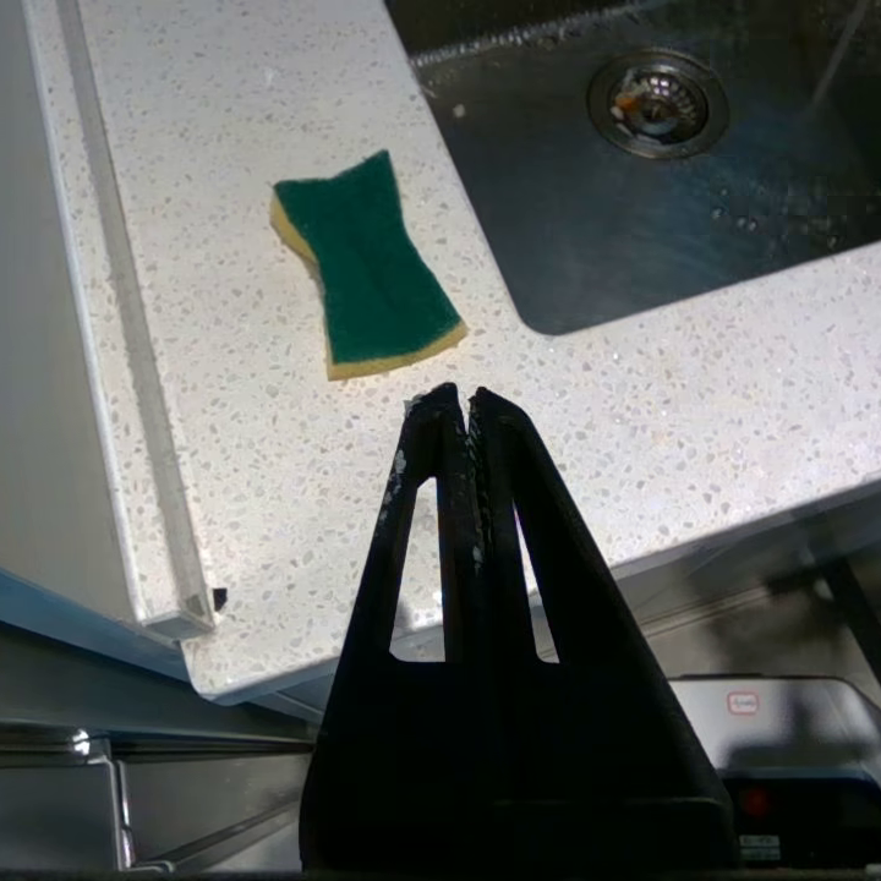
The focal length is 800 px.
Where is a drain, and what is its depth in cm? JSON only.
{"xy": [655, 96], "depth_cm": 62.9}
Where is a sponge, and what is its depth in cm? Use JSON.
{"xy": [393, 322], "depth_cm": 31.6}
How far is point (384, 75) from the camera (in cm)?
37.4
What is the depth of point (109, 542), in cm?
24.6
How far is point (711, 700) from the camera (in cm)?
81.2
